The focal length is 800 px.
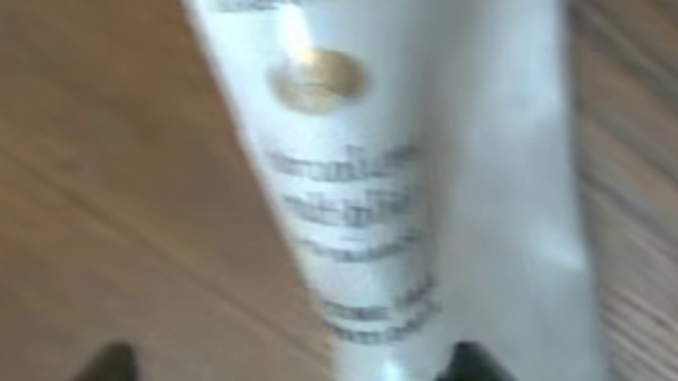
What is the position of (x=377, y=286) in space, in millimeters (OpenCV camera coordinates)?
(4, 11, 100)

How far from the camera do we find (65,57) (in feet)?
0.475

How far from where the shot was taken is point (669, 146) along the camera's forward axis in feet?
0.464

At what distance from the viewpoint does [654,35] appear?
0.431ft

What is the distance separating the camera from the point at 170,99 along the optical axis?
14.7cm

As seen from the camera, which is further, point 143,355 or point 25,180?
point 143,355

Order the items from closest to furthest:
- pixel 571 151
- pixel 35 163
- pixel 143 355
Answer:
pixel 571 151, pixel 35 163, pixel 143 355

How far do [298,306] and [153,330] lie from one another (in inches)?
1.34

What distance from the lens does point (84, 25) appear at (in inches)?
5.55

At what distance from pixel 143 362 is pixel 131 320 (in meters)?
0.012

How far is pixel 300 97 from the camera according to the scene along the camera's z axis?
8.9 cm

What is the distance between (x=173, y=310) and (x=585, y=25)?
0.334 ft

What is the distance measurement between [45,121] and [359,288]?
0.274 feet

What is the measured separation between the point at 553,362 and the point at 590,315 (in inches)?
0.52

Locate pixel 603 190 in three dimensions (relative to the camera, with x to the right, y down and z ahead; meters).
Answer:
(0.047, 0.000, 0.147)

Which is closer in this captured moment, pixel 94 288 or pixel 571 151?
pixel 571 151

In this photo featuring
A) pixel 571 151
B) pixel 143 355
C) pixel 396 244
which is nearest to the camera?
pixel 396 244

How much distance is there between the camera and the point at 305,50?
8.7cm

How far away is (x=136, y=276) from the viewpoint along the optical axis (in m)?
0.170

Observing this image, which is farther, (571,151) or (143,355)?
(143,355)

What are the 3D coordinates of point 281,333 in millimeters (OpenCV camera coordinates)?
(-13, 30, 173)

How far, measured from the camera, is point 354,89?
0.291 ft

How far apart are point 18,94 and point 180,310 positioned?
57 mm
